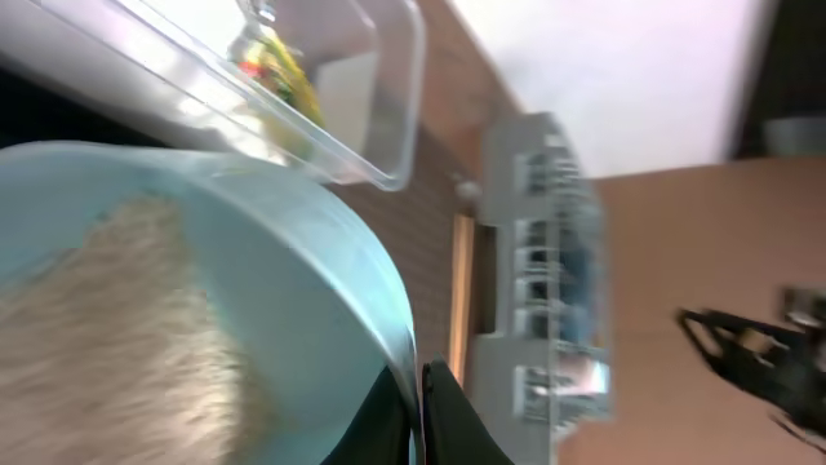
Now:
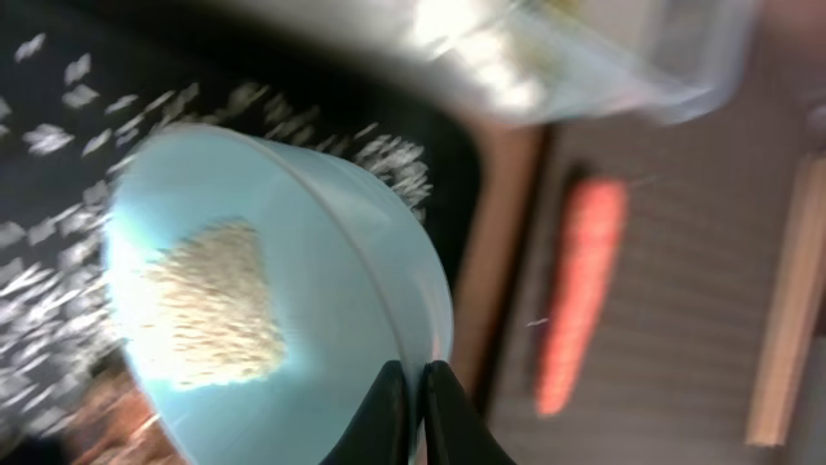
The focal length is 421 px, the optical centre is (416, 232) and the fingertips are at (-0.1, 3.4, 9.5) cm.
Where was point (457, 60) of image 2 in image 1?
[220, 130]
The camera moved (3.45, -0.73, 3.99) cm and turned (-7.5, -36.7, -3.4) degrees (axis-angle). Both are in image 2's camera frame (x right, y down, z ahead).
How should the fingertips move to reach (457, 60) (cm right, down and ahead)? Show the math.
Match in image 1: (220, 130)
Lens distortion: small
Corrected for the turn = (220, 130) rotated by (7.5, 36.7, 3.4) degrees = (510, 74)
Parallax in x = 510 - 457 = 53 px
Pixels from centre = 510 - 416 = 94 px
Depth = (focal length * move right - pixels from centre * move ahead) / parallax = (421 * 3.45 - 94 * 3.99) / 53 = (1452.45 - 375.06) / 53 = 1077.39 / 53 = 20.3 cm
Right of the camera = (x - centre x) * depth / focal length = (457 - 416) * 20.3 / 421 = 2.0 cm
Down from the camera = (y - centre y) * depth / focal length = (60 - 232) * 20.3 / 421 = -8.3 cm
Offset = (right, down, depth) - fingertips = (2.0, -8.3, 20.3) - (-0.1, 3.4, 9.5) = (2.1, -11.7, 10.8) cm
Between the fingers? no
